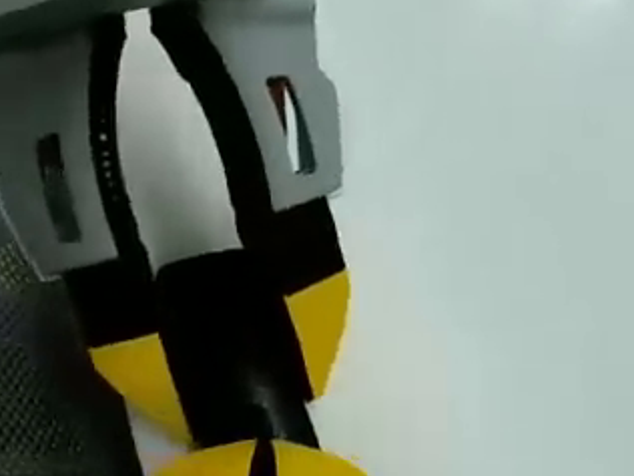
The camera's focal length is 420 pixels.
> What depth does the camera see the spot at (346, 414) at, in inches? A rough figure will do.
6
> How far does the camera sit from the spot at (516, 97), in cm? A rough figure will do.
25
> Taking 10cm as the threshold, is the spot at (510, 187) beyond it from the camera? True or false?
True.
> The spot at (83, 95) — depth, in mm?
81
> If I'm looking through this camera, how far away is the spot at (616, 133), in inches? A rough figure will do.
10
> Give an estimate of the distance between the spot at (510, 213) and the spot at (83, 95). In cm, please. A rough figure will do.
19
